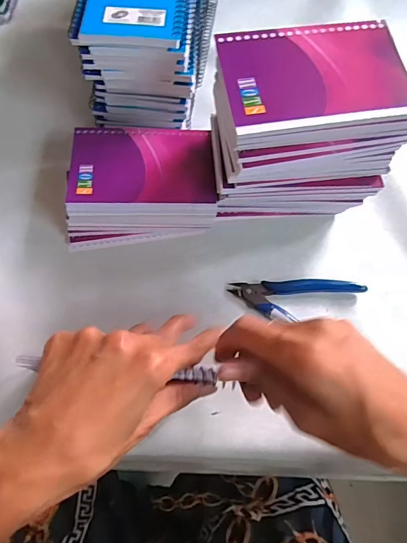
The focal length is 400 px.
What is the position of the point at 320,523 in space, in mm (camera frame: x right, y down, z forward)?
(120, 260, 444)

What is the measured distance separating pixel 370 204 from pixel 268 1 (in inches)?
12.03

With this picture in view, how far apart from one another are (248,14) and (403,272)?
1.190 ft

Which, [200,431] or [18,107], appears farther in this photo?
[18,107]

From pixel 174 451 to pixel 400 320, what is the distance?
225 mm

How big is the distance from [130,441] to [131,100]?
0.298 meters

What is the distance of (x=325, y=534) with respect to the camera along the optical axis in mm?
440

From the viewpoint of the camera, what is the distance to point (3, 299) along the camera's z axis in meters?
0.348

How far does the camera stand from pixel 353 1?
0.502 meters

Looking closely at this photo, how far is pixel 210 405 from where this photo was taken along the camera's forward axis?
1.097 feet

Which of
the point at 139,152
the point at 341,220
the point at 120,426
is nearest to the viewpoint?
the point at 120,426

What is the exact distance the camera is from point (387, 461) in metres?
0.213

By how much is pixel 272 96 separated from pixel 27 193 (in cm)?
25.5

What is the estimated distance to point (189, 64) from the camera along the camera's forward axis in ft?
1.117

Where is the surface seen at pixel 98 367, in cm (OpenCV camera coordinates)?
(-5.8, 5.3, 22.3)

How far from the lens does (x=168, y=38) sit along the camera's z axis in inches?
12.27

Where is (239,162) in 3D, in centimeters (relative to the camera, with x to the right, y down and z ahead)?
(2.5, -7.7, 28.1)

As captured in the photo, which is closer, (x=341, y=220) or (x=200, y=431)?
(x=200, y=431)

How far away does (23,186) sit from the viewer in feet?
1.281

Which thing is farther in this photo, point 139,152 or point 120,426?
point 139,152

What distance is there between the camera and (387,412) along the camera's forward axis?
0.211 metres

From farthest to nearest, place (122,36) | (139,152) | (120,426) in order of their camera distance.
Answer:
(139,152) > (122,36) > (120,426)

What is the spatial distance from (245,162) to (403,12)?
410 mm
